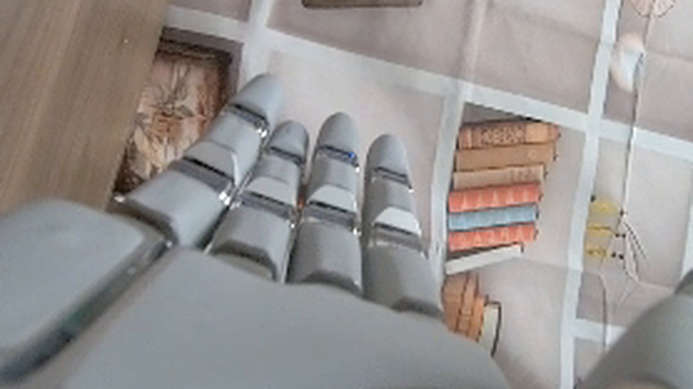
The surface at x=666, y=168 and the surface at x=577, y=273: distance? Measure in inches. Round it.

~6 in

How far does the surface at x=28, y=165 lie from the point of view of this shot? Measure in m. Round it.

~0.34 m

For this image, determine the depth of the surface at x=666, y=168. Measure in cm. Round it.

~57 cm

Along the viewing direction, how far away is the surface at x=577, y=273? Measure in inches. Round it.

~22 in

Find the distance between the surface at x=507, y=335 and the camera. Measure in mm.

~557 mm

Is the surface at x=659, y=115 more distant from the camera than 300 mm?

yep

